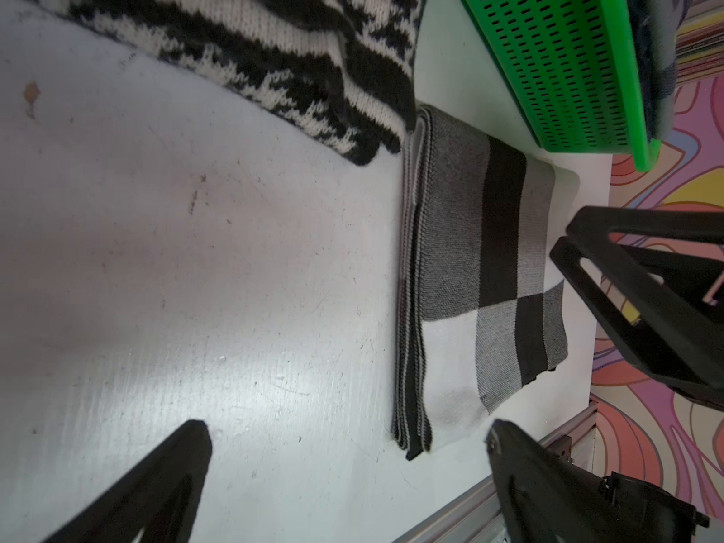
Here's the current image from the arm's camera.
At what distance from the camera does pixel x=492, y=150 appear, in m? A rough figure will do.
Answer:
0.27 m.
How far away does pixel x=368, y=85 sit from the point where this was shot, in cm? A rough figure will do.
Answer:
14 cm.
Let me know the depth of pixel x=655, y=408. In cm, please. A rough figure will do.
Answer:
60 cm.
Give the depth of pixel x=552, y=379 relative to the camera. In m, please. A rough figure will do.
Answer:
0.46 m.
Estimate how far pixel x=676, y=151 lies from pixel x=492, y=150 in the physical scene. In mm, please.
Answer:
606 mm.
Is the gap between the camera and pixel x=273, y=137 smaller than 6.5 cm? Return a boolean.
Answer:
False
